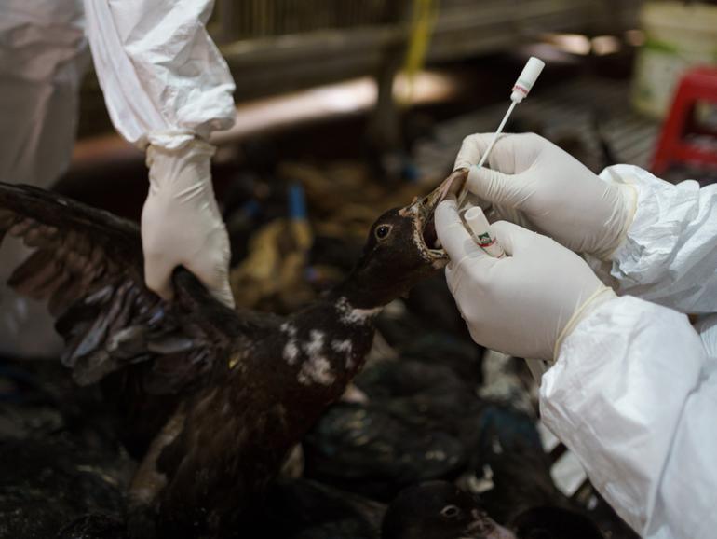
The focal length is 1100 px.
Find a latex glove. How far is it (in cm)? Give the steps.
Pixel: (550, 191)
Endpoints: (461, 146), (627, 230)
Apparent size = √((627 - 461)² + (230 - 146)²) = 186 px
Physical size ≈ 14.0 cm
Depth = focal length × physical size / apparent size = 1100 × 14.0 / 186 = 82.8 cm
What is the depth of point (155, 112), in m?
0.907
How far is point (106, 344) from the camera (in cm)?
96.5
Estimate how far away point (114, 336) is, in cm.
95.6
